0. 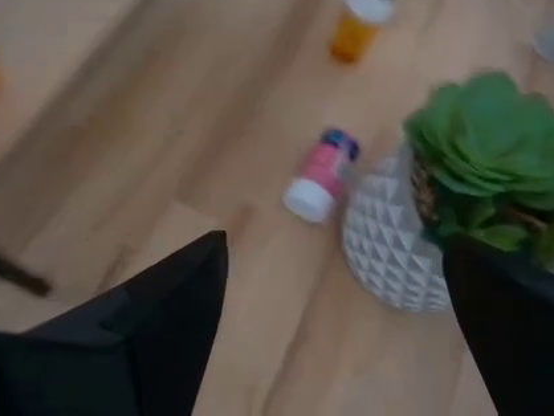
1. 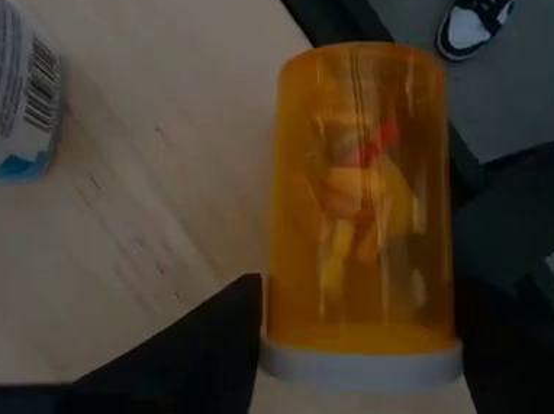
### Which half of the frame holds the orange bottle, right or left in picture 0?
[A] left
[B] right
B

